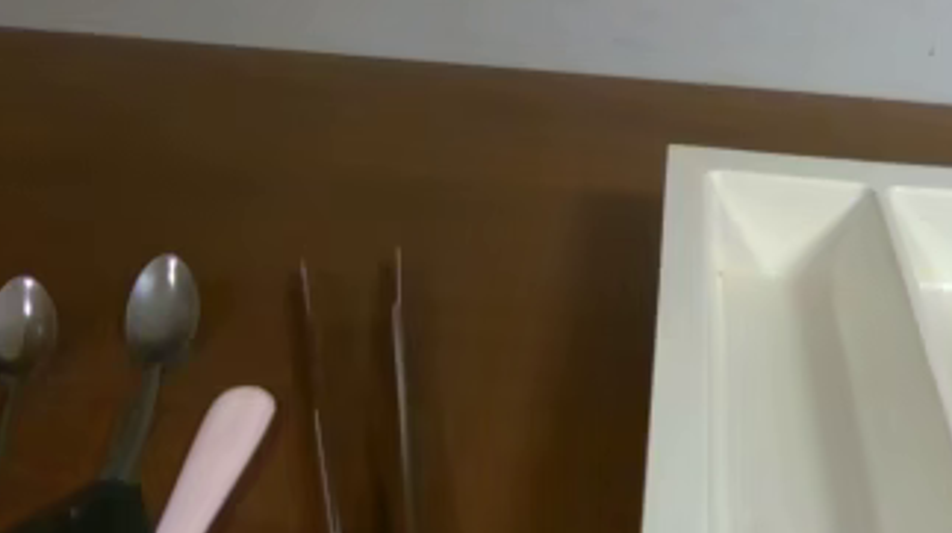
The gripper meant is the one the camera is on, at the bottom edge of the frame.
The lateral correction needed for the white plastic spoon seen at <237, 422> is to the left.
The lateral correction needed for the metal spoon seen at <19, 316> is to the left.
